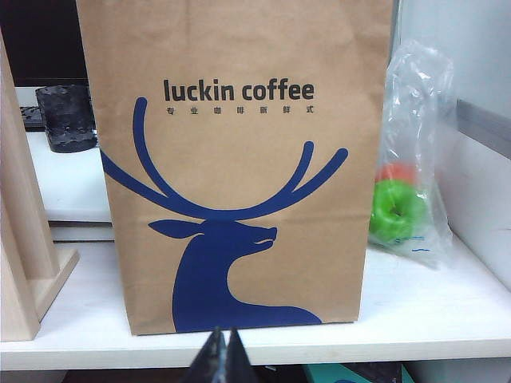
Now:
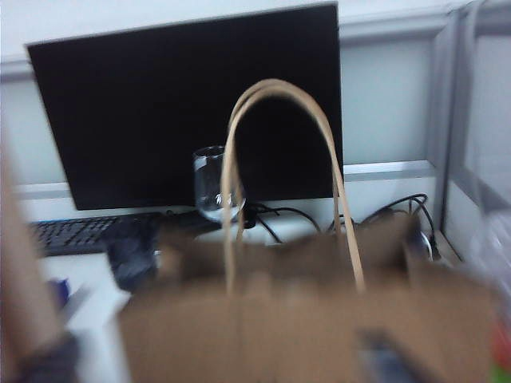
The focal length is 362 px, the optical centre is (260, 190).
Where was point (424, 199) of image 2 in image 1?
hidden
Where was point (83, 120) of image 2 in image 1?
out of view
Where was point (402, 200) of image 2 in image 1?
hidden
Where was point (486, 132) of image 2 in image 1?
[409, 20]
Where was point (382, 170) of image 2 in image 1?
hidden
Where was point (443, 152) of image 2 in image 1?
hidden
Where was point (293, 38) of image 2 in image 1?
out of view
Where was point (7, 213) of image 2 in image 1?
out of view
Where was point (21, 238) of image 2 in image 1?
out of view
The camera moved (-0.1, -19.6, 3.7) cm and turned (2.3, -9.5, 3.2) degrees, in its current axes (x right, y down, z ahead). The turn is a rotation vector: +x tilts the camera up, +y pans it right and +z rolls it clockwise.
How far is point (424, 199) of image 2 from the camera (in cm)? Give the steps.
Match in image 1: hidden, so can't triangulate
Depth ≈ 74.7 cm
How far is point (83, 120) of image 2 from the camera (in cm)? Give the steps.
Match in image 1: out of view, so can't triangulate
Depth ≈ 68.5 cm
